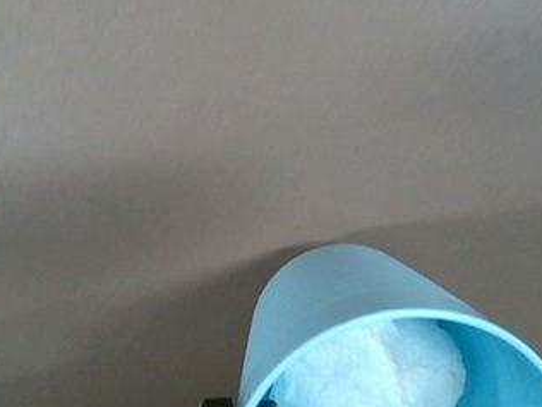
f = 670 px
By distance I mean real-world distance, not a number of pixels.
Measure the point at (x=424, y=67) to the point at (x=112, y=242), straight line.
~122 mm
Measure the point at (x=331, y=4) to the point at (x=518, y=138), straight line.
~79 mm
Measure the point at (x=158, y=294) to the point at (x=102, y=382), straight line.
~39 mm
